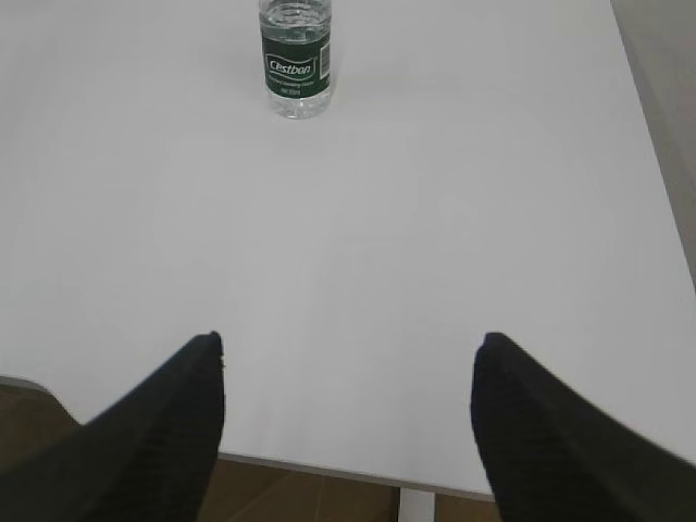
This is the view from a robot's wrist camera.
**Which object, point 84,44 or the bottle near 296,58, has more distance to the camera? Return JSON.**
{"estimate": "point 84,44"}

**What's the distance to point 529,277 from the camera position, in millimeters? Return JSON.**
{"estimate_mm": 402}

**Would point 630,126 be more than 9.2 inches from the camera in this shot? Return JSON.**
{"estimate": true}

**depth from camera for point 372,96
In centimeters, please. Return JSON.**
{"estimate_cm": 52.3}

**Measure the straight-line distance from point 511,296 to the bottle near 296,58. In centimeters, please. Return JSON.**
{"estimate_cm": 25.7}

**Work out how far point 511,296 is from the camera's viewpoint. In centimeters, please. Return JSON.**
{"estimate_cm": 39.1}

